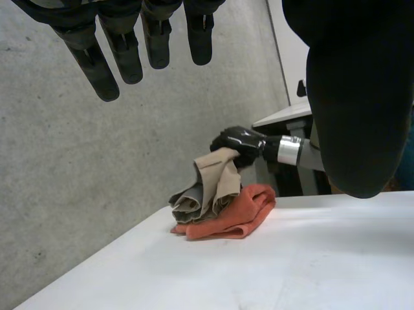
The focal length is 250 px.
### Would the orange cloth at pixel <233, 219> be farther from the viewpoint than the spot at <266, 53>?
No.

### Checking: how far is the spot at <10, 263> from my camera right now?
About 55.3 cm.

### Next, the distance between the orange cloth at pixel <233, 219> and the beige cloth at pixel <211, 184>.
About 9.0 cm.

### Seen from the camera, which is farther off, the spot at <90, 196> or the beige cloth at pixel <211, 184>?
The spot at <90, 196>.

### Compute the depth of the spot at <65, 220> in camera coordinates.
About 66.0 cm.

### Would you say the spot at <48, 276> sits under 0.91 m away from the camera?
Yes.

